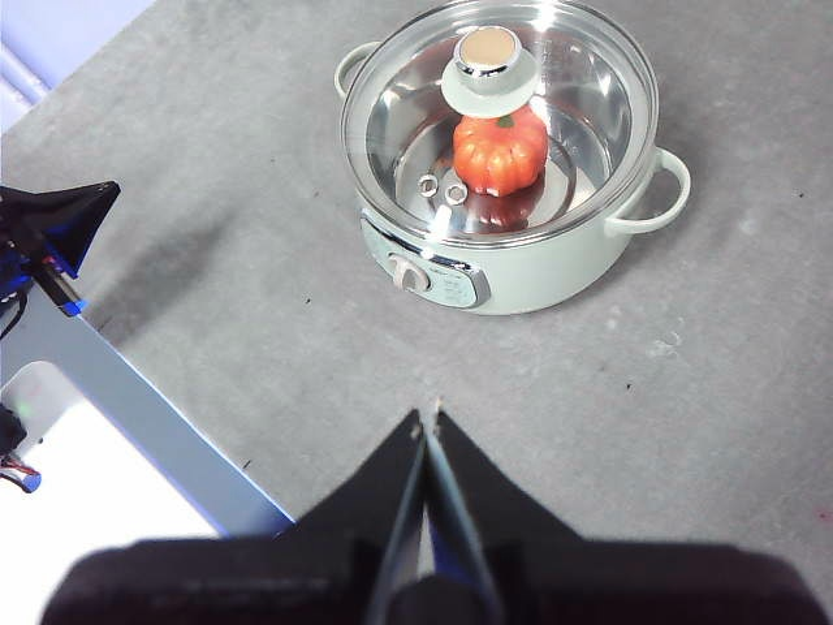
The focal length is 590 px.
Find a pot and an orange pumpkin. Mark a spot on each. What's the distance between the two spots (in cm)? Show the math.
Pot: at (509, 267), depth ~ 42.5 cm
Orange pumpkin: at (501, 149), depth ~ 46.7 cm
Gap across the image ~ 9.7 cm
Depth gap = 46.7 - 42.5 = 4.2 cm
Total distance = sqrt(gap across the image**2 + depth gap**2) = sqrt(9.7**2 + 4.2**2) = 10.6 cm
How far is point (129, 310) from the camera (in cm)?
59.1
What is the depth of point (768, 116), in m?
0.567
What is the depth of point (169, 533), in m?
0.493
